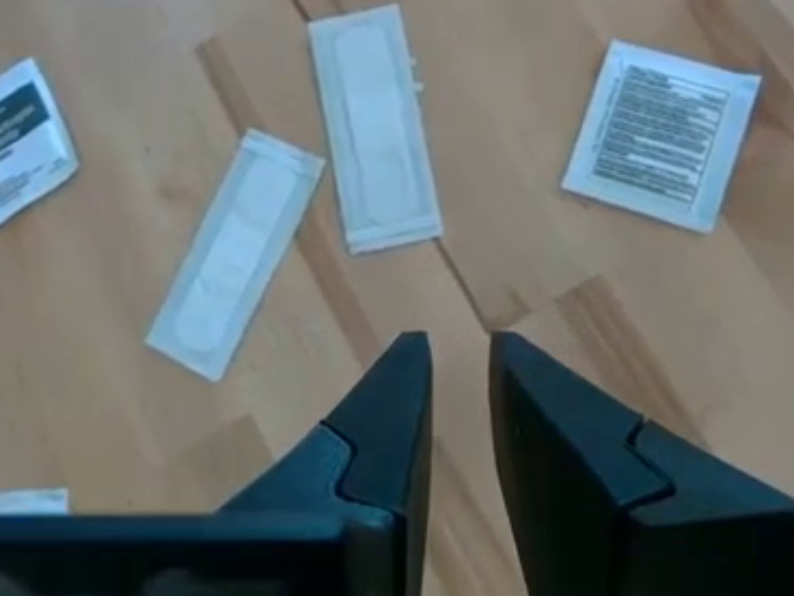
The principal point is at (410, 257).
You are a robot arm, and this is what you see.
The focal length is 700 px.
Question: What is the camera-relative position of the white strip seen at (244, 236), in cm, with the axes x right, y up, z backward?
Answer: [-5.9, 0.5, -26.0]

